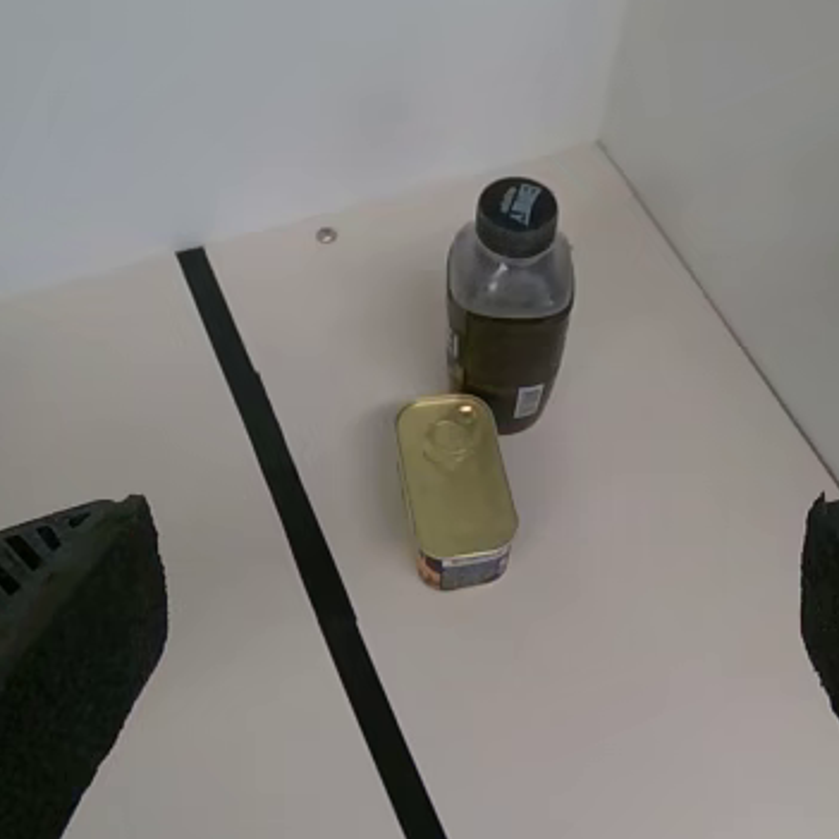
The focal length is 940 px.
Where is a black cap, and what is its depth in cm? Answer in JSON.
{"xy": [515, 211], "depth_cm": 45.2}
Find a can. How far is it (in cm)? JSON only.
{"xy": [457, 491], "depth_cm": 50.7}
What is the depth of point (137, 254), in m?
0.62
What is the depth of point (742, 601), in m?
0.54
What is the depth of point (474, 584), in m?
0.52
